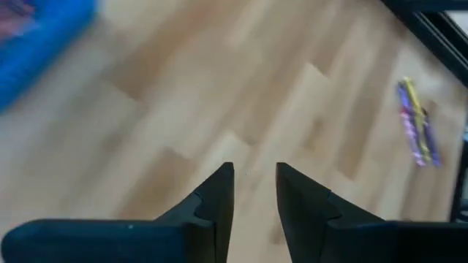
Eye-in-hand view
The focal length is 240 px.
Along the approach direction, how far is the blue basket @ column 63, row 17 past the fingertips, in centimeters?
Roughly 9.4 cm
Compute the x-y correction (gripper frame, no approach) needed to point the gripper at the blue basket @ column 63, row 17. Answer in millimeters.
Left by 136 mm, up by 77 mm
